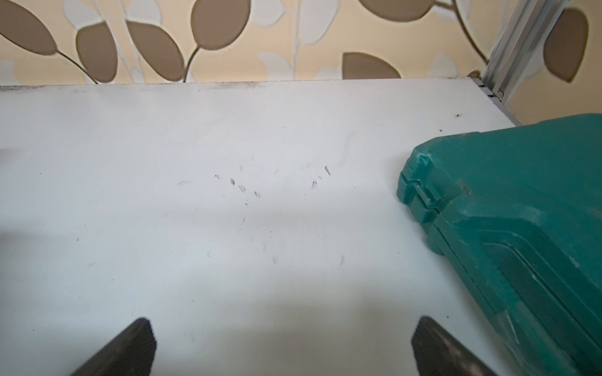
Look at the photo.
The straight-line distance between the spot at x=190, y=15 and the dark green case near x=548, y=218 is 46.1 centimeters.
The distance between the lens and the spot at x=58, y=291 is 18.9 centimeters.
The Euclidean distance from the spot at x=58, y=291 to the spot at x=533, y=253 measures 33.2 centimeters.
Of the spot at x=533, y=253 and the spot at x=190, y=15, the one in front from the camera's view is the spot at x=533, y=253.
The dark green case near x=548, y=218 has a depth from the camera of 17.5 centimeters.
From the lens, the spot at x=52, y=221 is about 23.2 centimeters away.
In this image, the depth of the spot at x=121, y=107 is roughly 38.0 centimeters.
The scene depth at the spot at x=552, y=294 is 16.4 centimeters.
